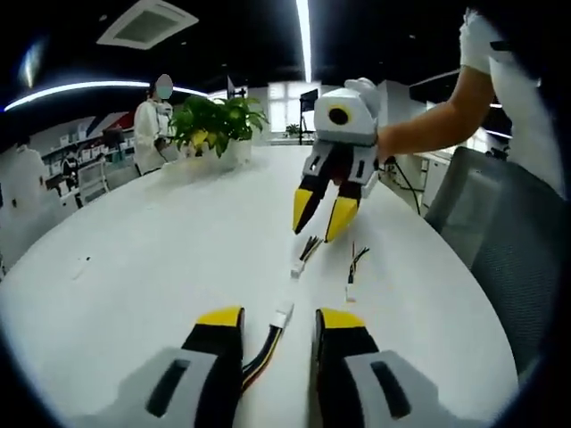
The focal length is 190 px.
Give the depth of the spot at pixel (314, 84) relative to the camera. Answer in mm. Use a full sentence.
The estimated depth of the spot at pixel (314, 84) from the camera is 4504 mm.
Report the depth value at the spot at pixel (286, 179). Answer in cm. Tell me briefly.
The depth of the spot at pixel (286, 179) is 52.5 cm.
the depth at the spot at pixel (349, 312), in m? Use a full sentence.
The distance between the lens and the spot at pixel (349, 312) is 0.142 m.
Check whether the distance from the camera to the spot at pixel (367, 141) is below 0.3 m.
yes
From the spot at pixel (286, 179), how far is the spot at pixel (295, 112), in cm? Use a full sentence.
The distance of the spot at pixel (286, 179) from the spot at pixel (295, 112) is about 540.0 cm.
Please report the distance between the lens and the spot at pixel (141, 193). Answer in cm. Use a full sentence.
The spot at pixel (141, 193) lies at roughly 53.2 cm from the camera.
